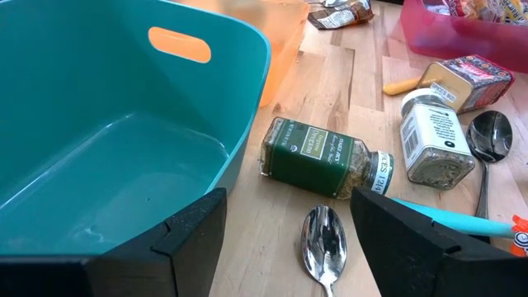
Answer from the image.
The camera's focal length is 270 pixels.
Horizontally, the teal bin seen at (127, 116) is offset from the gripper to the left.
